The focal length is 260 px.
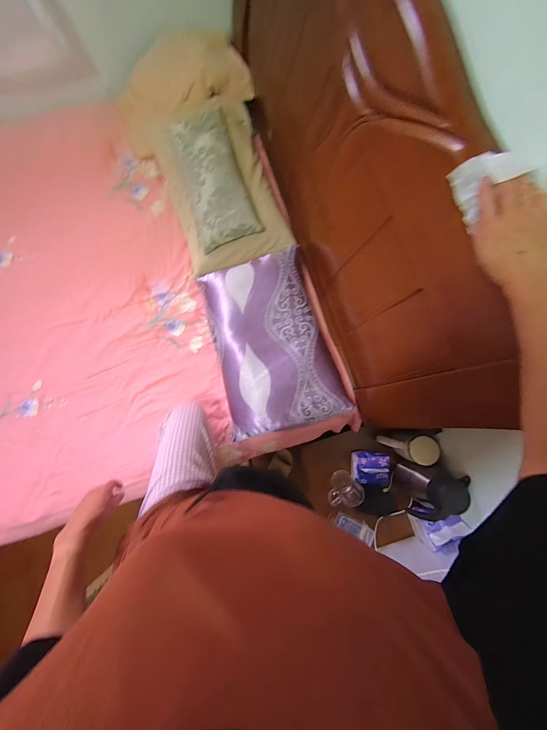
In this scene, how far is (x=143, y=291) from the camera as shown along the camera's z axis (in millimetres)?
997

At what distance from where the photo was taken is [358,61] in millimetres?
547

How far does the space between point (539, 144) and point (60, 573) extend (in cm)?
99.5

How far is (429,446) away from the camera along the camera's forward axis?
804 mm

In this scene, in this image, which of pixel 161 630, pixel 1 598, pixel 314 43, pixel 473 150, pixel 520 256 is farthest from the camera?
pixel 1 598

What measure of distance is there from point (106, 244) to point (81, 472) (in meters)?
0.85

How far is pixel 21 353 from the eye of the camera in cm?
94.4

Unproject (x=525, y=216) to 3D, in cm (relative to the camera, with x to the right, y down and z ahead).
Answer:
(33.9, -20.0, 35.3)

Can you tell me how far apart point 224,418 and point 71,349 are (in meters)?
0.62

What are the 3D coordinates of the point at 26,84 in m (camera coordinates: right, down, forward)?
(-0.852, -0.970, 0.909)

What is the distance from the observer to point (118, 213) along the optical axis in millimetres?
1049

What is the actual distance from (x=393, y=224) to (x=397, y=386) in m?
0.38

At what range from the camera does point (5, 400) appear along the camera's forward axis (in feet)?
2.99

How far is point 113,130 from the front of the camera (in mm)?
1090

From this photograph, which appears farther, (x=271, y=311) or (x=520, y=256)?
(x=271, y=311)

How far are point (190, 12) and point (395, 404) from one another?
79.57 inches

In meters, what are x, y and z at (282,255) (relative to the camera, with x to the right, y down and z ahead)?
(0.031, -0.386, 0.928)

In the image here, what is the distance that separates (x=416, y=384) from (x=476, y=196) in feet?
1.22

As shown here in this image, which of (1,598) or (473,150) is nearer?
(473,150)

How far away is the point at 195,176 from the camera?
0.86 m

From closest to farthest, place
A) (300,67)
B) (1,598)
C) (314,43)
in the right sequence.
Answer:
(314,43), (300,67), (1,598)

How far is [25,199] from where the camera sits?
100.8 cm

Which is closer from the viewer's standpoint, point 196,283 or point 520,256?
point 520,256
